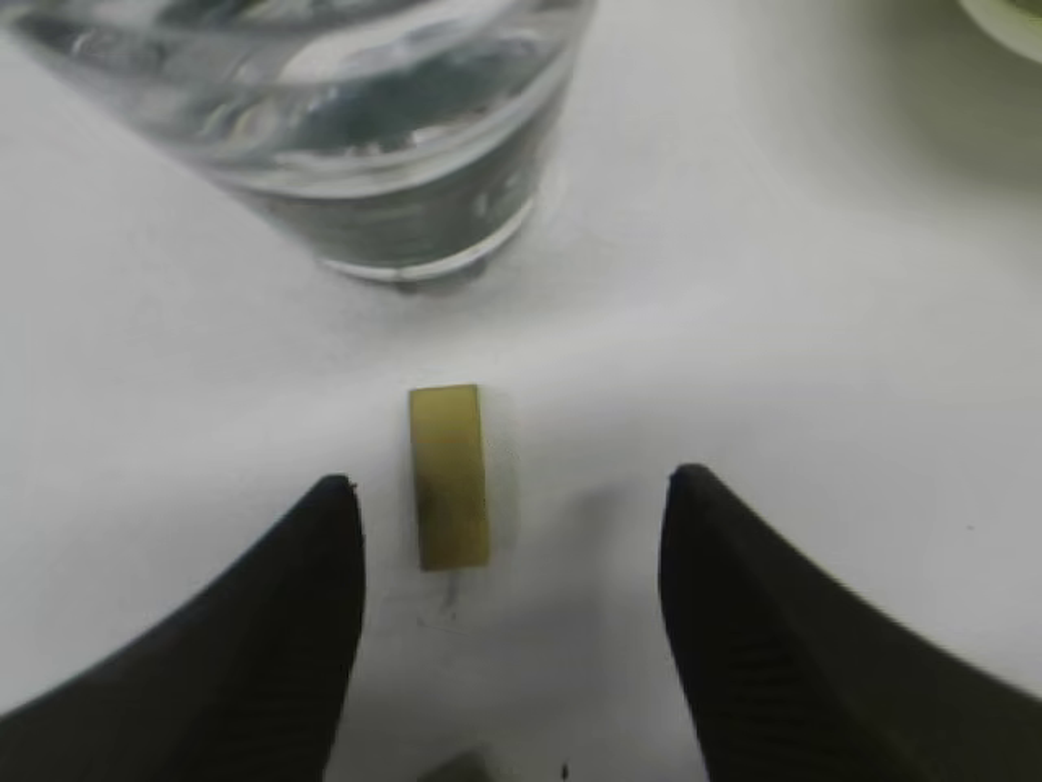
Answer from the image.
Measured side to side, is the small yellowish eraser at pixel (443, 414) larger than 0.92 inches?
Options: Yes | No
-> No
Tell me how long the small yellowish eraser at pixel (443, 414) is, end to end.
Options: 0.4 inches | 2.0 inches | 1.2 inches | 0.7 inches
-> 1.2 inches
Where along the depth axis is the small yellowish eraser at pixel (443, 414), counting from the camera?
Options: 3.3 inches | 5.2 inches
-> 5.2 inches
